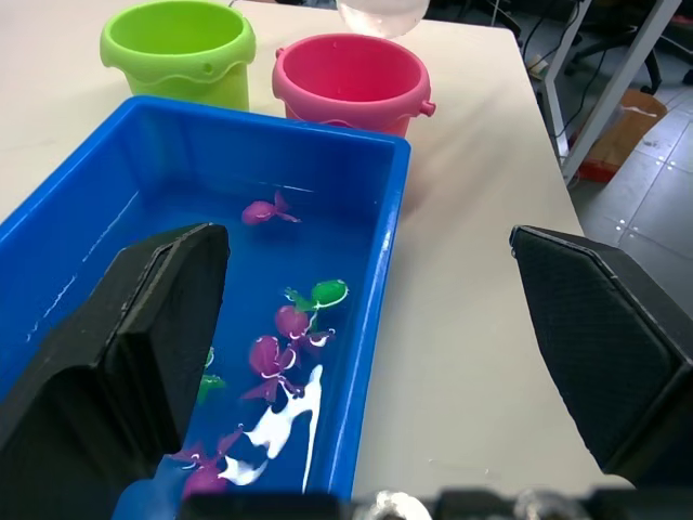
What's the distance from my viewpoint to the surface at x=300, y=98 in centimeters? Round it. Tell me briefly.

The depth of the surface at x=300, y=98 is 29 cm.

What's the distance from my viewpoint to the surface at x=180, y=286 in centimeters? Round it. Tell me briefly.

The depth of the surface at x=180, y=286 is 7 cm.

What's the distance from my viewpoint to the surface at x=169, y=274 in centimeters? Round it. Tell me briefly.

The depth of the surface at x=169, y=274 is 7 cm.

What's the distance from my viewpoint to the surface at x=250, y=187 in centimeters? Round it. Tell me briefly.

The depth of the surface at x=250, y=187 is 31 cm.

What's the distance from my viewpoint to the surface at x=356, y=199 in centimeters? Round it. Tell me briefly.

The depth of the surface at x=356, y=199 is 30 cm.

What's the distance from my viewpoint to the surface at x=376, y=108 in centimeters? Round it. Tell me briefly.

The depth of the surface at x=376, y=108 is 29 cm.

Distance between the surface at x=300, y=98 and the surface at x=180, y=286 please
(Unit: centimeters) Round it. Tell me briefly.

The Euclidean distance from the surface at x=300, y=98 to the surface at x=180, y=286 measures 25 cm.

